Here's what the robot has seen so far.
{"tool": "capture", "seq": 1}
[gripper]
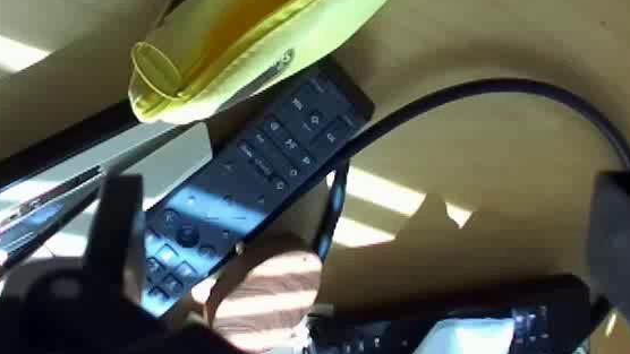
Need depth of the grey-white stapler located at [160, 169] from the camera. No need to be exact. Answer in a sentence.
Its depth is about 40 cm.
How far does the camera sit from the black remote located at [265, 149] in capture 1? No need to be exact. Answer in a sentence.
The black remote located at [265, 149] in capture 1 sits about 41 cm away.
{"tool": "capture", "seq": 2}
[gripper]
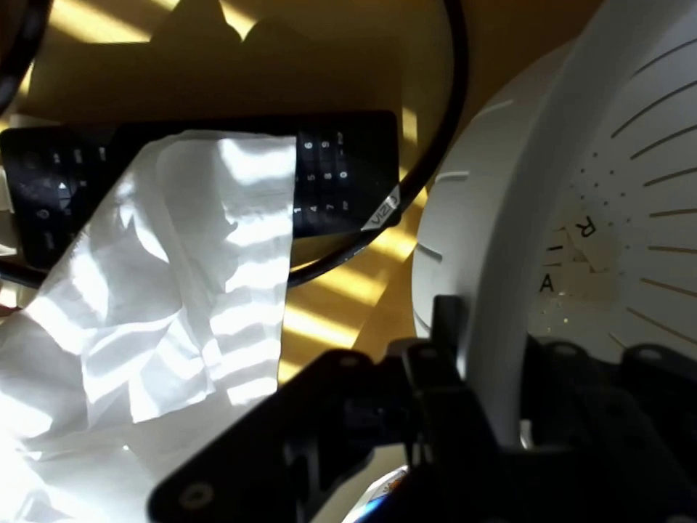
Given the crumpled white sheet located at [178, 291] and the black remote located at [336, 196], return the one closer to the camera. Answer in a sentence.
It's the crumpled white sheet.
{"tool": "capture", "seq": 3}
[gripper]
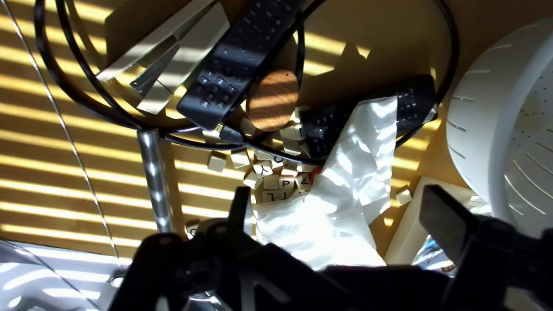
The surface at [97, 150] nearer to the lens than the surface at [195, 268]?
No
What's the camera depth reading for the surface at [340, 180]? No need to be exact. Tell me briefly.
Maybe 34 cm.
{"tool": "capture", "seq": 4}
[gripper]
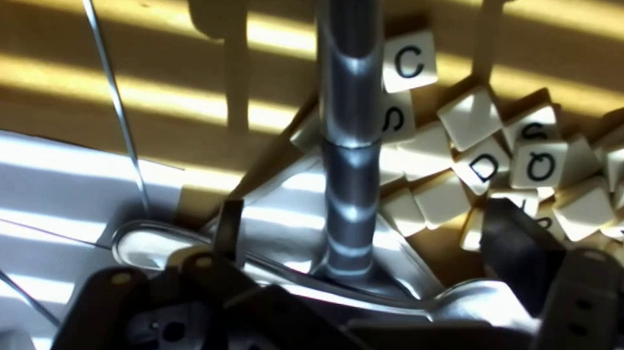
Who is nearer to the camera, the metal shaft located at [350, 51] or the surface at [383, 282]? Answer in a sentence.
The closer one is the metal shaft located at [350, 51].
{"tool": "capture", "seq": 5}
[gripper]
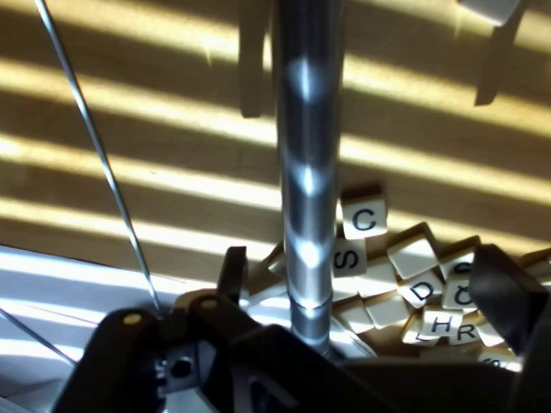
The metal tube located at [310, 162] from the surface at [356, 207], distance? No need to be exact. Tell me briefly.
About 5 cm, straight-line.
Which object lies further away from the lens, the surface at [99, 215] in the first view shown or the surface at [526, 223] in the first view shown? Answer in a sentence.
The surface at [526, 223] in the first view shown is the more distant one.
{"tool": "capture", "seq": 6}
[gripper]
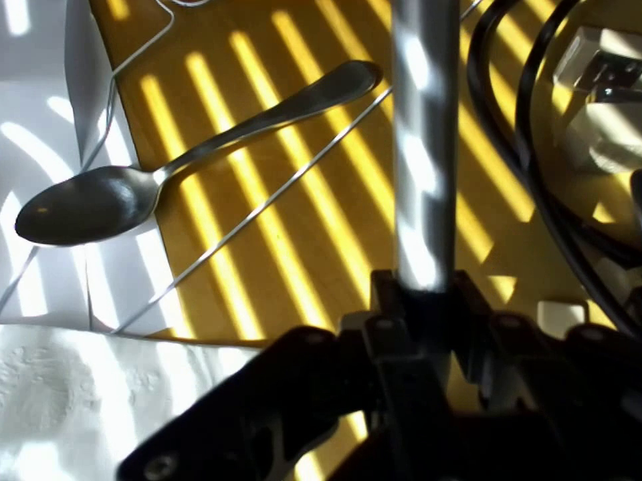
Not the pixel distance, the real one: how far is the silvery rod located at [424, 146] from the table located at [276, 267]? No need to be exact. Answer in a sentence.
The distance is about 12 cm.
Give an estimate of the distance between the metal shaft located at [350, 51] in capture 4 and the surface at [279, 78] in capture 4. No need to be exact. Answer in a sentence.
They're about 4 cm apart.
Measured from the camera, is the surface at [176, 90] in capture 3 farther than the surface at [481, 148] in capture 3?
Yes
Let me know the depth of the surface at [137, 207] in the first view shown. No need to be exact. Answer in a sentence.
The depth is 14 cm.
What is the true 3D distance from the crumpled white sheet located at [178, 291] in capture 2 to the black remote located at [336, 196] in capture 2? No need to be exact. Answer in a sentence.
The distance is about 9 cm.
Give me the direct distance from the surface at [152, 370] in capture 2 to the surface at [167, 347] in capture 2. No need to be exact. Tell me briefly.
Roughly 1 cm in a straight line.
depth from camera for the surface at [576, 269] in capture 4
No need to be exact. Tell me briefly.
Estimated at 12 cm.
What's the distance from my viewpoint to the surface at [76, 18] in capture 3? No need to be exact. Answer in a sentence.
That's 31 cm.
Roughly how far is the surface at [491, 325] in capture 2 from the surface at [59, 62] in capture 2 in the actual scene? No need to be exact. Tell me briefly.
Roughly 21 cm in a straight line.
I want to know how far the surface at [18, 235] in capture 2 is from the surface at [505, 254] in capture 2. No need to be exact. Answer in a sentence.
The distance is about 21 cm.
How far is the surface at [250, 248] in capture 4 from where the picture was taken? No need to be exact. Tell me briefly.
Around 18 cm.
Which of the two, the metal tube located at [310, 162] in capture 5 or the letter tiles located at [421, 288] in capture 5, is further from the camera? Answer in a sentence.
I think the letter tiles.
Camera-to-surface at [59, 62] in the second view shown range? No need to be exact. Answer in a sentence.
The surface at [59, 62] in the second view shown sits about 22 cm away.
